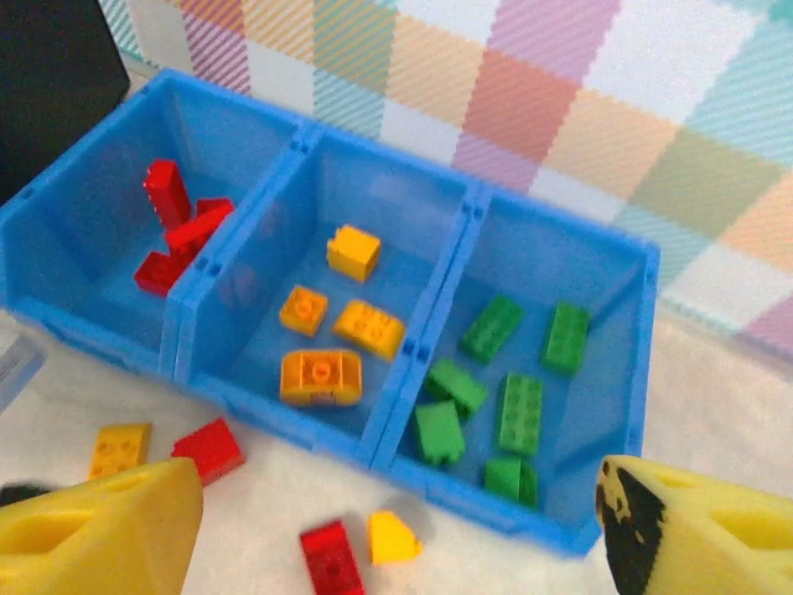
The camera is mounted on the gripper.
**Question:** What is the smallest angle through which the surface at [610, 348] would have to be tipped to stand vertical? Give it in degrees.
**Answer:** roughly 1 deg

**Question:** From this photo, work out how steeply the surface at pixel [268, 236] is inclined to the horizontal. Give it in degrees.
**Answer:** roughly 88 deg

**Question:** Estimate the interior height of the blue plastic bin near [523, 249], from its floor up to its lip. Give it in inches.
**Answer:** roughly 4.3 inches

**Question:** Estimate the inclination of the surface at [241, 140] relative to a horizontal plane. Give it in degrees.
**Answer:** roughly 87 deg

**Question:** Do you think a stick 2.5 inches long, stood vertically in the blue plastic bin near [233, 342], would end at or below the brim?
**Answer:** yes

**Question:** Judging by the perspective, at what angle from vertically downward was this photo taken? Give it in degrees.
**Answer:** roughly 32 deg

